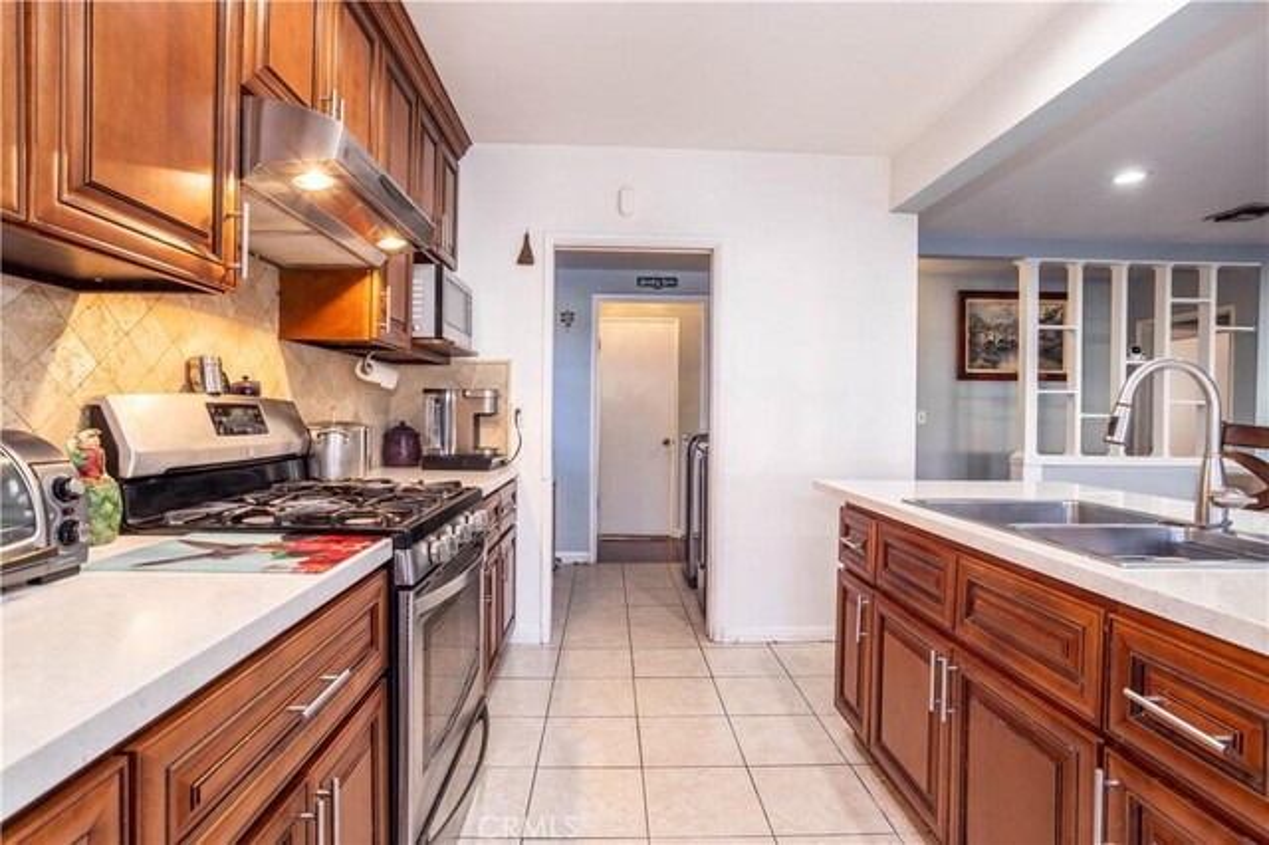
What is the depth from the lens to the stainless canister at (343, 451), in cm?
219.5
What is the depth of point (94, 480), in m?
1.244
